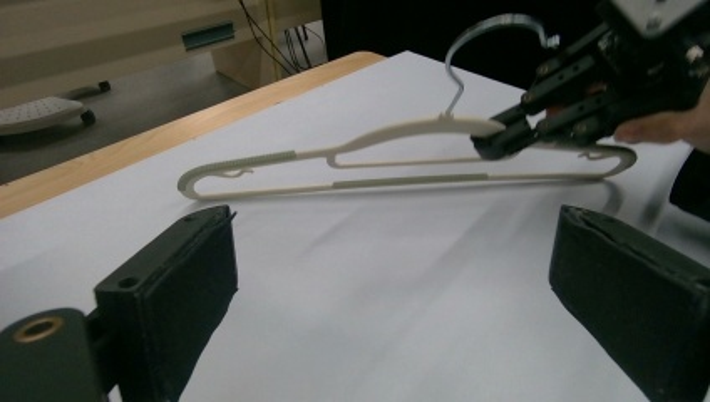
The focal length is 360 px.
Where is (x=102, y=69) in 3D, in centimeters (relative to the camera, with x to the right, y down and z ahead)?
(-84.8, -44.2, 120.9)

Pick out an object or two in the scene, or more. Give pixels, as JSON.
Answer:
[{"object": "cream hanger", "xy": [402, 158]}]

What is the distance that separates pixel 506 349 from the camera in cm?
23.6

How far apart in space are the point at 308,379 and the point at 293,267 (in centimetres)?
8.8

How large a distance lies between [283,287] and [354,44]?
1.366m

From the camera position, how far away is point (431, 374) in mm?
224

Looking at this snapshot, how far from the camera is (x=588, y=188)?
0.355 m

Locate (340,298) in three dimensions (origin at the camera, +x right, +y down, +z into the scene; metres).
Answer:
(-0.011, 0.071, 0.264)

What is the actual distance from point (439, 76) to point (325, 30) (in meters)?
1.072

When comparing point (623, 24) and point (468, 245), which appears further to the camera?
point (468, 245)

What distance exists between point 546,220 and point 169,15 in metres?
1.425

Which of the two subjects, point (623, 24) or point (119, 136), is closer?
point (623, 24)

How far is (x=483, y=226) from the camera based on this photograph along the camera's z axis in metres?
0.317

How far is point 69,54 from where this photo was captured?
112.8 cm

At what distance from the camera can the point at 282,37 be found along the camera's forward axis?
166.8 centimetres

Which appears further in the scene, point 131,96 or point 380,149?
point 131,96

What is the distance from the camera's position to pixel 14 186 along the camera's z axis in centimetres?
38.3

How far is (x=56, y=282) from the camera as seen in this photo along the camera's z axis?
27.2 centimetres
